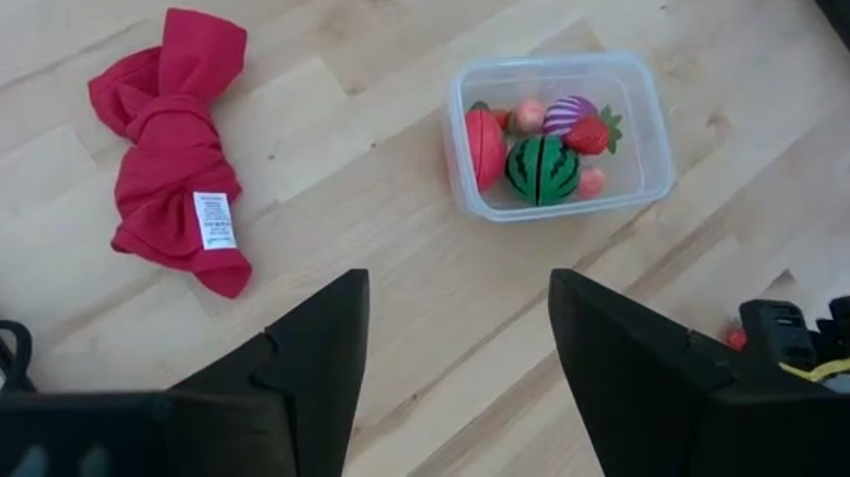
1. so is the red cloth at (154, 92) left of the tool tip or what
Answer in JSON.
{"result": true}
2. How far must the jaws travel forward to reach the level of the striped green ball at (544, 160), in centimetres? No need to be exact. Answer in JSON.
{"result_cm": 28}
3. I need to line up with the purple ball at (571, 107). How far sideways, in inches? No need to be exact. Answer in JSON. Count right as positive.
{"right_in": 5}
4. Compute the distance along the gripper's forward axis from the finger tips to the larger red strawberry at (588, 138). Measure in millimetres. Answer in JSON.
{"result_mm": 296}
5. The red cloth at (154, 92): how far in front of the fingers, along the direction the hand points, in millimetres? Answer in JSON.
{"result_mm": 269}
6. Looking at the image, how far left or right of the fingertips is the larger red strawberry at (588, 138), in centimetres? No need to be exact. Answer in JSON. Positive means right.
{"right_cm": 13}
